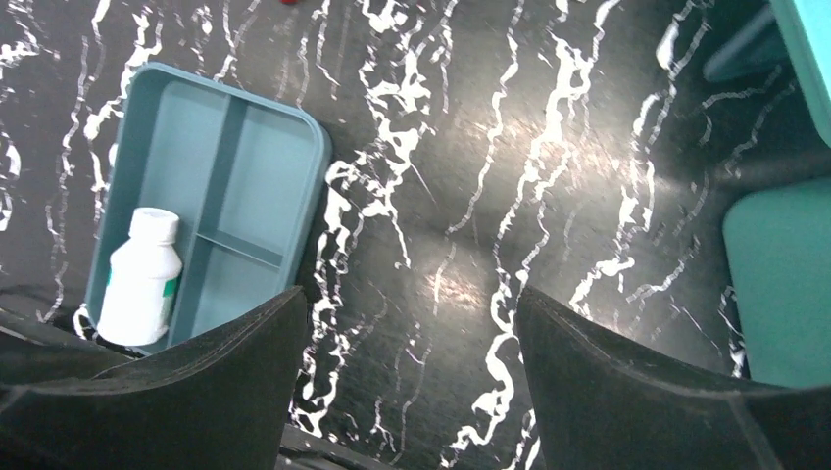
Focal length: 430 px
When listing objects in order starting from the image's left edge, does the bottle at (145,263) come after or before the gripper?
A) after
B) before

B

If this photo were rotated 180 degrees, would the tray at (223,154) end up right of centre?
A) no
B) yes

B

